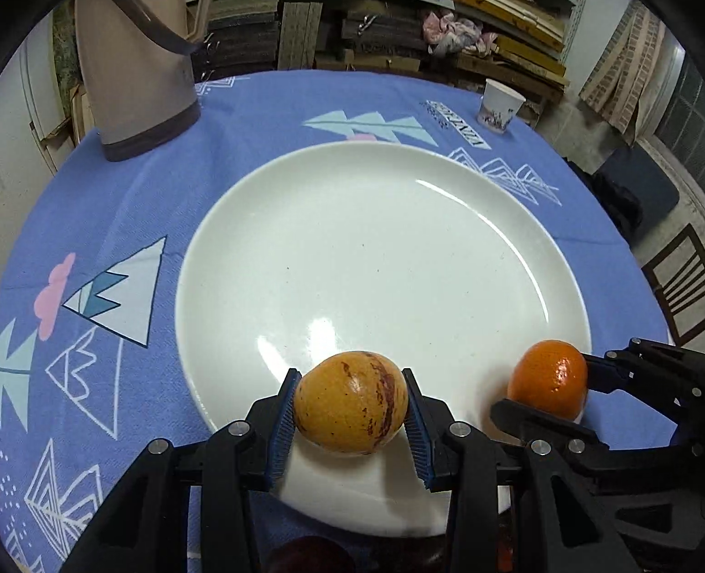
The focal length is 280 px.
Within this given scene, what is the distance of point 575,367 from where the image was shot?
9.7cm

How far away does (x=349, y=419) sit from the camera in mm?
82

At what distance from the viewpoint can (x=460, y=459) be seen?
0.064 m

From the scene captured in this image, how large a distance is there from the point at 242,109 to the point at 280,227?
0.274 meters

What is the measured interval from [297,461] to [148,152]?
370 mm

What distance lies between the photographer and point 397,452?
0.384 feet

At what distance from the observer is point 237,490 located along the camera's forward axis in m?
0.050

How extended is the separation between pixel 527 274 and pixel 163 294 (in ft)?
0.873

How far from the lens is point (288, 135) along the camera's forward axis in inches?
10.83

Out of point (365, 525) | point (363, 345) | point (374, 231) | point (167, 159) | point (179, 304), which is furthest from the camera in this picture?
point (167, 159)

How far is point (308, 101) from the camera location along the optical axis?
33.8cm

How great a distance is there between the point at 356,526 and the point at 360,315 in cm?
11.0

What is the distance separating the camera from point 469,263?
191 millimetres

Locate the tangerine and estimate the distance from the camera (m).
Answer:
[548, 380], 0.098 m

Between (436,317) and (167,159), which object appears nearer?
(436,317)

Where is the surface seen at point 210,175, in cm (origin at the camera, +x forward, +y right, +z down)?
(22.6, -13.2, -10.6)

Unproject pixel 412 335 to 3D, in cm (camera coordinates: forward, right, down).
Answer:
(15.7, 3.4, 2.8)

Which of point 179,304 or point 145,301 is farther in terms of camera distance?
point 145,301

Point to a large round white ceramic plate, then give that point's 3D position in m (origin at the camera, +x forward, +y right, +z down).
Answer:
(395, 250), at (0.188, 0.029, -0.025)
